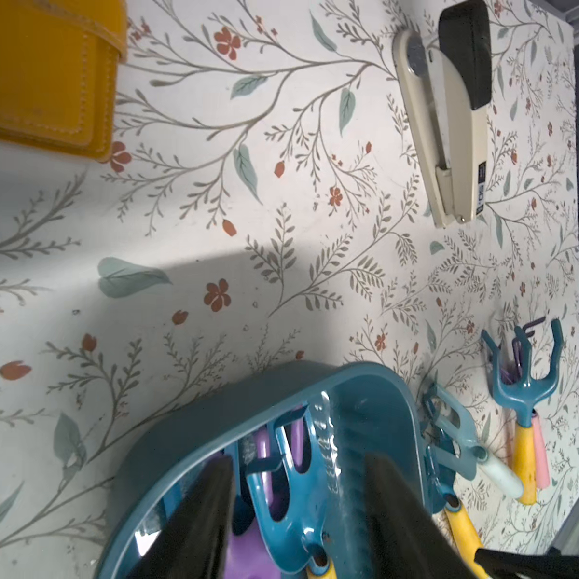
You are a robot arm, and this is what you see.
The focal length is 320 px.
**Question:** How far is the yellow wallet from the fingertips along the camera's axes (x right, y up, z forward)? Express x, y, z in metres as the signed offset from the fingertips to it.
**Answer:** (-0.104, 0.123, 0.019)

**Question:** Give the coordinates of the stapler relative to where the fingertips meet when the gripper is closed, in metres, camera axes x right, y up, z forward.
**Answer:** (0.132, 0.136, 0.171)

**Question:** pos of the pink handle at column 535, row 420 relative to cam, x right, y up, z forward, in metres
**Answer:** (0.284, -0.146, 0.382)

